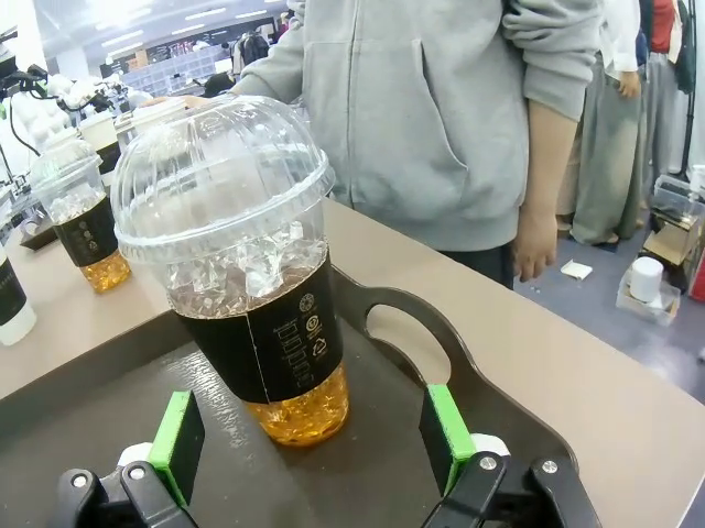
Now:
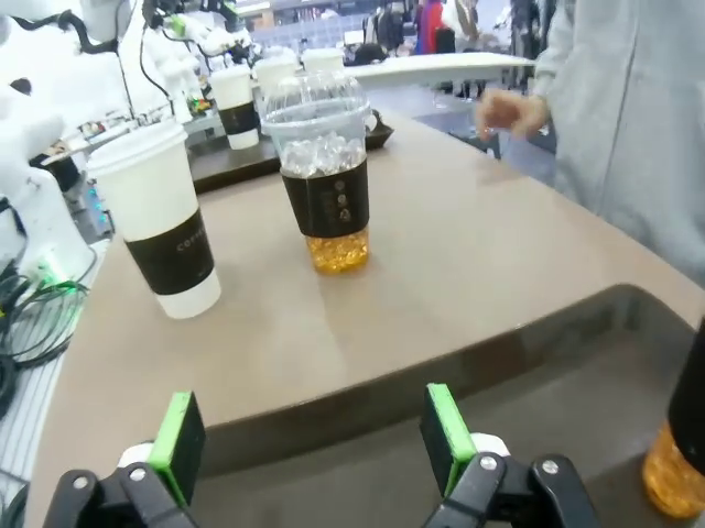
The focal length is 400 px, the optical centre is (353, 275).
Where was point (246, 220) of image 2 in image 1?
[64, 263]
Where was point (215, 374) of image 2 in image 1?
[22, 376]
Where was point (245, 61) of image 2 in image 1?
[107, 108]
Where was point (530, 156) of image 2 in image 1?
hidden
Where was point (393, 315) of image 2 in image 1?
[130, 314]
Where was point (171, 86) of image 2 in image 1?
[41, 145]
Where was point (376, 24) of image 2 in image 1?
[242, 50]
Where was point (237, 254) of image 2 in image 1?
[51, 291]
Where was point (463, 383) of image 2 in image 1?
[144, 352]
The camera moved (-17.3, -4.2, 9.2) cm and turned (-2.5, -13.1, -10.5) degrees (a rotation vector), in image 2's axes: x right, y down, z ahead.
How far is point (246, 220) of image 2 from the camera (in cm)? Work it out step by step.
In image 1: (64, 263)
Lens distortion: too large to triangulate
Depth by eye ≈ 50.0 cm
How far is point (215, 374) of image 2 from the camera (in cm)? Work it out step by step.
In image 1: (22, 376)
Lens distortion: too large to triangulate
Depth by eye ≈ 28.2 cm
